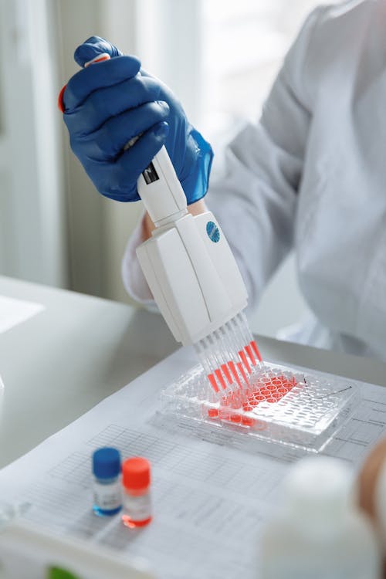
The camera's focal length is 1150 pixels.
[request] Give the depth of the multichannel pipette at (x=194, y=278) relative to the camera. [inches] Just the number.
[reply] 33
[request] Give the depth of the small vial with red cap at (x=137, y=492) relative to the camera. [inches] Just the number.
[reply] 28
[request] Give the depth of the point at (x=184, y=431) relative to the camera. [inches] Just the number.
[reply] 33
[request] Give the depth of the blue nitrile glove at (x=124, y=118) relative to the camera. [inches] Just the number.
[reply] 34
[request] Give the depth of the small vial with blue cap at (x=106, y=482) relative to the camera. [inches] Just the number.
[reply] 28
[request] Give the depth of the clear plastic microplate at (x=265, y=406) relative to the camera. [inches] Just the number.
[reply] 33
